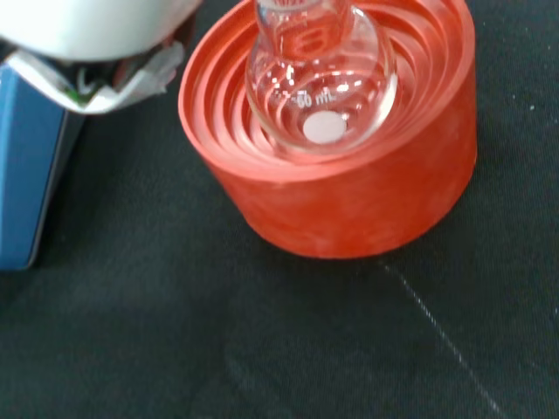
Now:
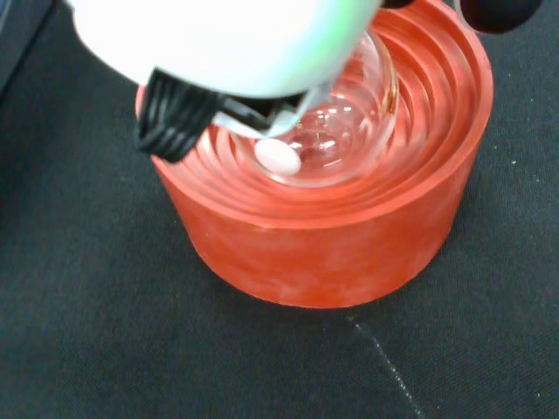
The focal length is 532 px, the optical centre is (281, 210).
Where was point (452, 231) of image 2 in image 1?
[472, 177]
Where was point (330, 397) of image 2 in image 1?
[364, 328]
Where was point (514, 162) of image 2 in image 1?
[532, 108]
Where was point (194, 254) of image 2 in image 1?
[245, 224]
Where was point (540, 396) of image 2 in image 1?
[557, 311]
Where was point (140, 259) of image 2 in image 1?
[202, 233]
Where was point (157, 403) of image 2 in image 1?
[222, 344]
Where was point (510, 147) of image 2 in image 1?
[528, 95]
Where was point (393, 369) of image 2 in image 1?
[419, 300]
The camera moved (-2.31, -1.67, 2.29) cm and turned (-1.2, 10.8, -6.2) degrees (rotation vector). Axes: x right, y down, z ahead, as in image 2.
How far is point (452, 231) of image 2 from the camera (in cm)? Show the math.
Same point in image 1: (472, 177)
Lens distortion: small
Without the rotation = (472, 177) rotated by (1.2, -10.8, 6.2) degrees = (368, 182)
Shift in x = 368 − 452 = -84 px
Pixels from centre = 368 − 281 = 87 px
Depth = (focal length × move right − pixels from centre × move ahead) / shift = (532 × (-2.31) − 87 × 2.29) / (-84) = (-1228.92 − 199.23) / (-84) = -1428.15 / (-84) = 17.0 cm
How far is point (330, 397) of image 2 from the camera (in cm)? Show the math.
Same point in image 1: (364, 328)
Lens distortion: small
Without the rotation = (364, 328) rotated by (1.2, -10.8, 6.2) degrees = (251, 318)
Shift in x = 251 − 330 = -79 px
Pixels from centre = 251 − 281 = -30 px
Depth = (focal length × move right − pixels from centre × move ahead) / shift = (532 × (-2.31) − (-30) × 2.29) / (-79) = (-1228.92 − (-68.7)) / (-79) = -1160.22 / (-79) = 14.7 cm
